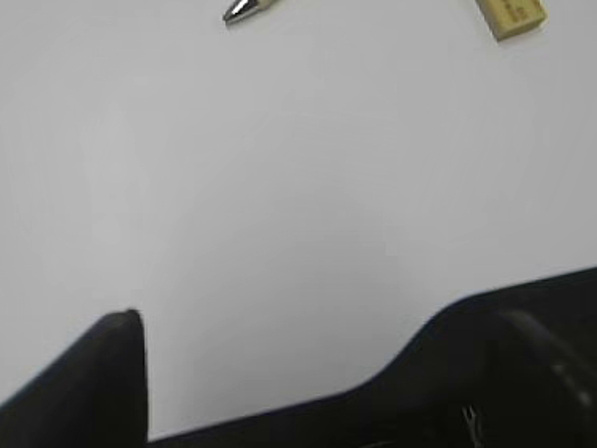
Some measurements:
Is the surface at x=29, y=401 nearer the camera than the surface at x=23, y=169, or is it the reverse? The surface at x=29, y=401
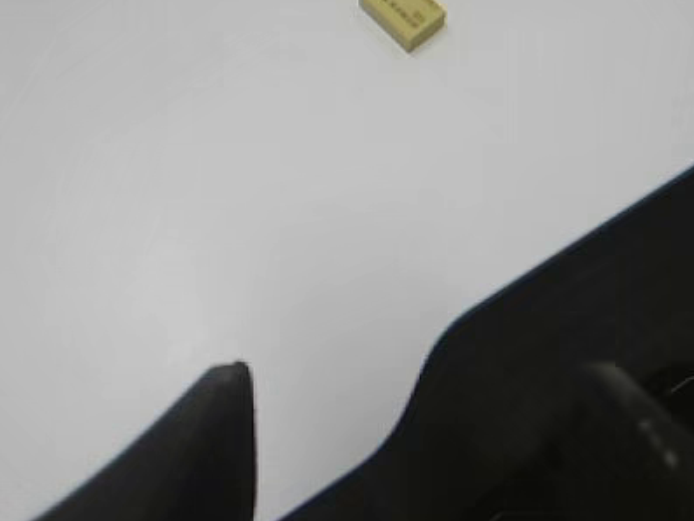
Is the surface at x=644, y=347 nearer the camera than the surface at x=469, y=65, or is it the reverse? The surface at x=469, y=65
